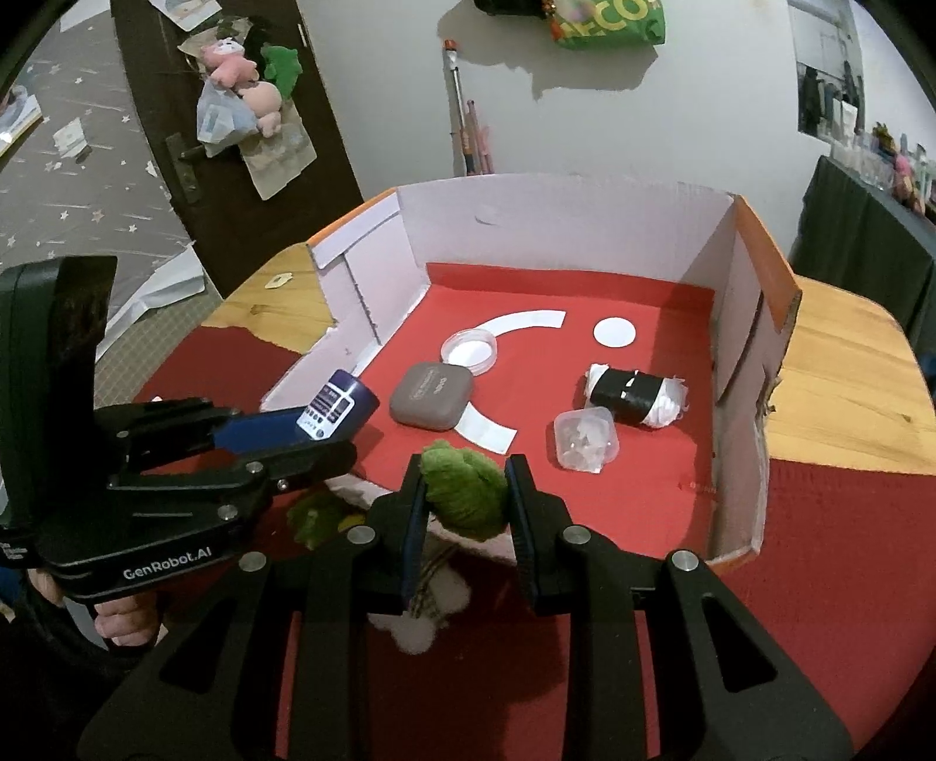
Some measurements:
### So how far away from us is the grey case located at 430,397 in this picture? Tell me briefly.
Maybe 8.8 inches.

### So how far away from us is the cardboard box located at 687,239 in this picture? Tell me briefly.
Maybe 8.2 inches.

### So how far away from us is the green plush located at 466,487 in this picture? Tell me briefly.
Maybe 3.9 inches.

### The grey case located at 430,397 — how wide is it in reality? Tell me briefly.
Looks like 1.9 inches.

